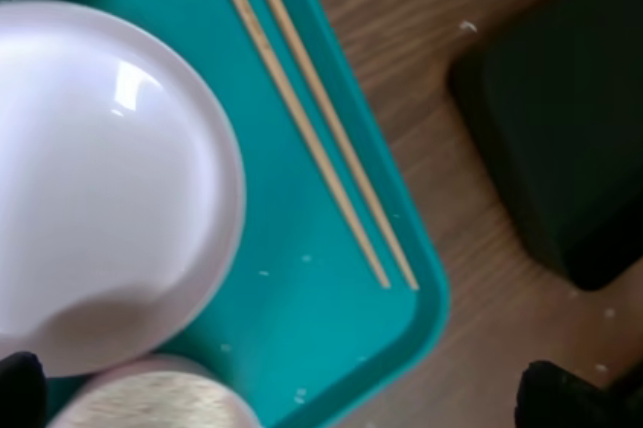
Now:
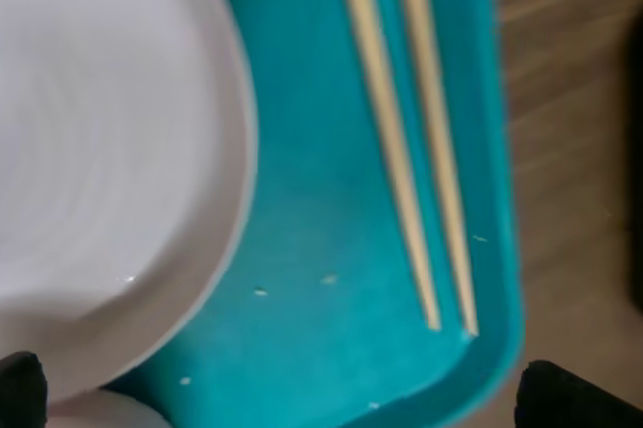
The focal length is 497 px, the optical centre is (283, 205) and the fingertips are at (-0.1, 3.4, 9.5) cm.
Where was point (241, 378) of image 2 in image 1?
[263, 342]
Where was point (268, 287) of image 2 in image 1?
[268, 268]
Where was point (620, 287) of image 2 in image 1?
[515, 246]
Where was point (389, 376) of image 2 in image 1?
[366, 333]
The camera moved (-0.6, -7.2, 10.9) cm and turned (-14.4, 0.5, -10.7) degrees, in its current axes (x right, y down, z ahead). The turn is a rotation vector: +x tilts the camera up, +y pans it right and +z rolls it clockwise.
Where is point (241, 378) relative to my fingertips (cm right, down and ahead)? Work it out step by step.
In image 1: (263, 342)
Lens distortion: small
With the camera's turn undone = (263, 342) rotated by (14.4, -0.5, 10.7) degrees = (247, 208)
Shift in y = 208 − 378 = -170 px
Pixels from centre = 208 − 205 = 3 px
Depth = (focal length × move down − pixels from centre × move ahead) / shift = (497 × (-7.2) − 3 × 10.9) / (-170) = (-3578.4 − 32.7) / (-170) = -3611.1 / (-170) = 21.2 cm
Right of the camera = (x − centre x) × depth / focal length = (241 − 283) × 21.2 / 497 = -1.8 cm
Down from the camera = (y − centre y) × depth / focal length = (378 − 205) × 21.2 / 497 = 7.4 cm
From the fingertips = (right, down, depth) − fingertips = (-1.8, 7.4, 21.2) − (-0.1, 3.4, 9.5) = (-1.7, 4.0, 11.7) cm
If I closed now, would that point be between the fingertips? no
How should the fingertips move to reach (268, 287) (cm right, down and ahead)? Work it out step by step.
In image 1: (268, 268)
Lens distortion: small
With the camera's turn undone = (268, 268) rotated by (14.4, -0.5, 10.7) degrees = (264, 139)
Shift in y = 139 − 287 = -148 px
Pixels from centre = 139 − 205 = -66 px
Depth = (focal length × move down − pixels from centre × move ahead) / shift = (497 × (-7.2) − (-66) × 10.9) / (-148) = (-3578.4 − (-719.4)) / (-148) = -2859 / (-148) = 19.3 cm
Right of the camera = (x − centre x) × depth / focal length = (268 − 283) × 19.3 / 497 = -0.6 cm
Down from the camera = (y − centre y) × depth / focal length = (287 − 205) × 19.3 / 497 = 3.2 cm
From the fingertips = (right, down, depth) − fingertips = (-0.6, 3.2, 19.3) − (-0.1, 3.4, 9.5) = (-0.5, -0.2, 9.8) cm
If I closed now, would that point be between the fingertips? no
